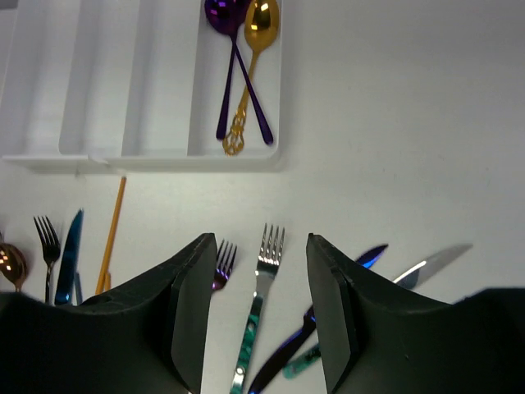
### Is it at most 50 cm in a straight line from the gripper's fingertips to the teal-handled fork @ x=261, y=287?
yes

### Compared with the gold spoon @ x=261, y=25, is the teal-handled fork @ x=261, y=287 down or up in the picture?
down

### If the gripper were moved 20 cm forward, would its fingertips stop short of the gold spoon @ x=261, y=25?
yes

